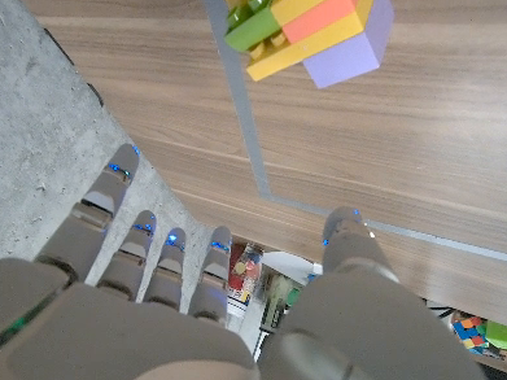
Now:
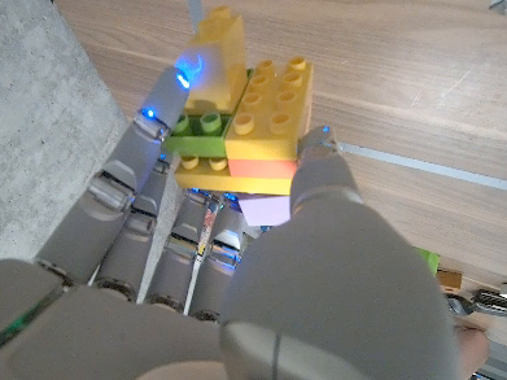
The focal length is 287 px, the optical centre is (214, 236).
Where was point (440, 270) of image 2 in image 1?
out of view
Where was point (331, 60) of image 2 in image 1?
[404, 164]
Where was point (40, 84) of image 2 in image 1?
[90, 181]
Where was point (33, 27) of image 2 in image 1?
[84, 132]
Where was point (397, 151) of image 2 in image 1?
[487, 245]
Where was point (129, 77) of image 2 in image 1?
[173, 160]
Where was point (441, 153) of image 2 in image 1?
out of view
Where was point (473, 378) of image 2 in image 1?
out of view
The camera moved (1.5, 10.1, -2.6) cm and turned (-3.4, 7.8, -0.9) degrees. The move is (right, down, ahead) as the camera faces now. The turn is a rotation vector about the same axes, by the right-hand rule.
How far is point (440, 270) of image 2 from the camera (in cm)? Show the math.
Same point in image 1: out of view, so can't triangulate
Depth ≈ 78.7 cm
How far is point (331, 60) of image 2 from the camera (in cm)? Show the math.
Same point in image 1: (404, 164)
Lens distortion: small, but non-square pixels can throw off triangulation
Depth ≈ 31.3 cm
